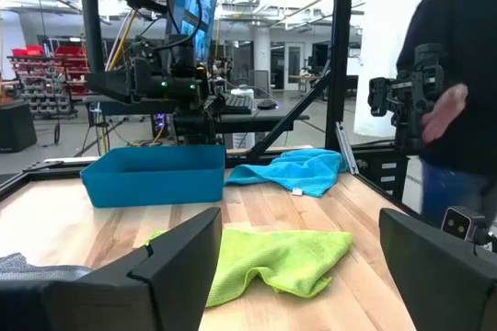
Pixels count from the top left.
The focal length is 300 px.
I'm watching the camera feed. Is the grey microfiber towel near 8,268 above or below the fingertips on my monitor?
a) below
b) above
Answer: a
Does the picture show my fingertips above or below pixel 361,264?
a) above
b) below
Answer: a
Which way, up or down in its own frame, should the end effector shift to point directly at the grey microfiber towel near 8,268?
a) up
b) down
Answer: b
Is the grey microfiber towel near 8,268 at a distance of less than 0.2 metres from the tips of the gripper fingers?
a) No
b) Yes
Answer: a
